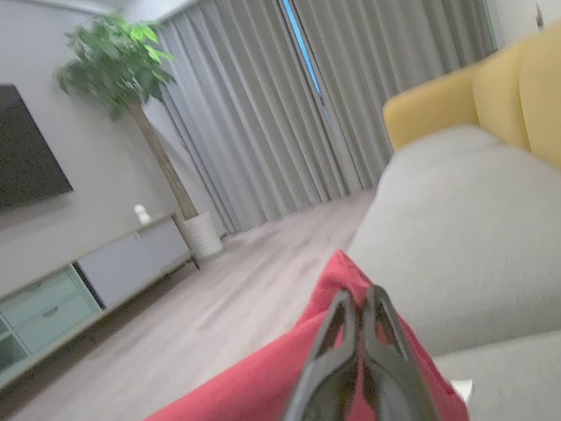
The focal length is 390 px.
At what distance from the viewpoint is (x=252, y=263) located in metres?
2.711

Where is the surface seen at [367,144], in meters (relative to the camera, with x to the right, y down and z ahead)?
(0.802, -0.614, 3.608)

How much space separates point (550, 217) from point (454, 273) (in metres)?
0.199

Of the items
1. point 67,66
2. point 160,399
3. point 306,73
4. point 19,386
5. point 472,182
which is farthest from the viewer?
point 306,73

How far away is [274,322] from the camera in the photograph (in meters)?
1.575

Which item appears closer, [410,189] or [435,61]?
[410,189]

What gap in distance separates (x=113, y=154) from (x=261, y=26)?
1.662 m

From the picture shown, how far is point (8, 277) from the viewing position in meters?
2.378

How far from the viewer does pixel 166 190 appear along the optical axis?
3.756 m

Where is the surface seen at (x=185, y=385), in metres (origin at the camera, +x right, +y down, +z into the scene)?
(-0.341, 0.626, 1.393)

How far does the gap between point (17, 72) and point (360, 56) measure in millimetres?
2475

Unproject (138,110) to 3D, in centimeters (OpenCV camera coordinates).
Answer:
(-110.0, -77.5, 347.7)

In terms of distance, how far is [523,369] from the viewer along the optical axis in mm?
279

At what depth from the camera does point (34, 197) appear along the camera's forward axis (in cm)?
261.4

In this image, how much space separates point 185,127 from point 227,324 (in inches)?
111.01

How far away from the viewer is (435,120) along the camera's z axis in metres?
2.537

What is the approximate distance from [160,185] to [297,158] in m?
1.250

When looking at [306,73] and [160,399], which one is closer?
[160,399]

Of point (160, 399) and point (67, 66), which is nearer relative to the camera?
point (160, 399)

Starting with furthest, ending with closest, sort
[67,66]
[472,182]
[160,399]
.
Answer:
[67,66] → [160,399] → [472,182]

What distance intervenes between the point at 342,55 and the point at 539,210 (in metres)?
3.201

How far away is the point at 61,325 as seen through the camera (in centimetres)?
218.1

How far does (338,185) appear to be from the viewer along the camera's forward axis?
12.466ft
